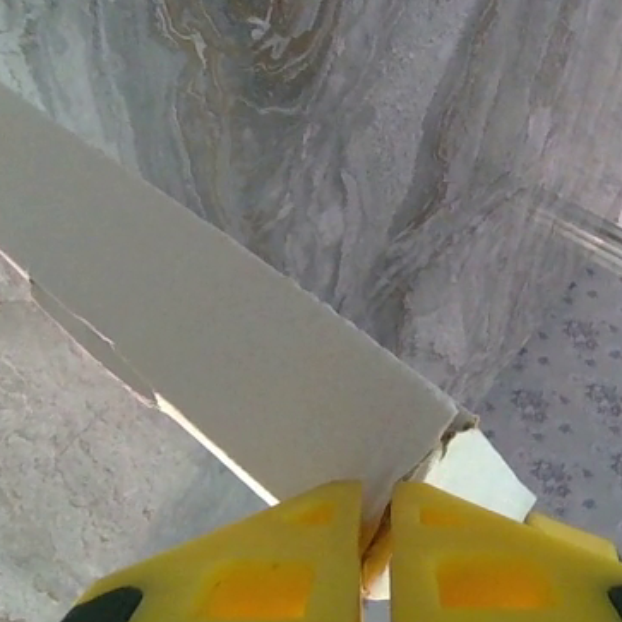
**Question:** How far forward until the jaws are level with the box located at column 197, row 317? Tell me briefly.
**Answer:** About 2.2 cm, forward only.

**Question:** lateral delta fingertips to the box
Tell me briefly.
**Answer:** About 2.7 cm left.

